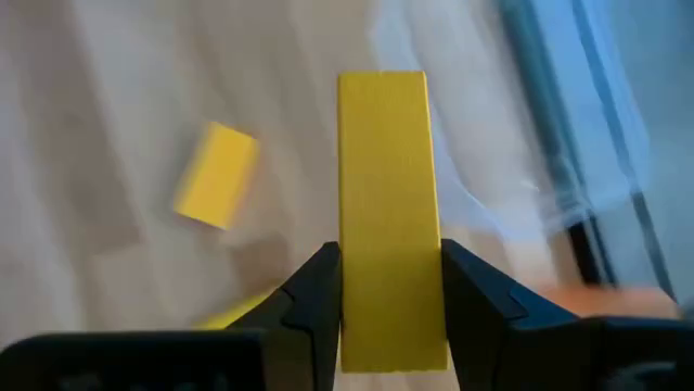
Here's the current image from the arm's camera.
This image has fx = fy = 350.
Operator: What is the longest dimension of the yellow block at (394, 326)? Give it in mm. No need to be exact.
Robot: 86 millimetres.
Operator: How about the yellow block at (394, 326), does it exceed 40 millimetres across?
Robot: No.
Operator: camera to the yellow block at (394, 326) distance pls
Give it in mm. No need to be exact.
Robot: 91 millimetres.
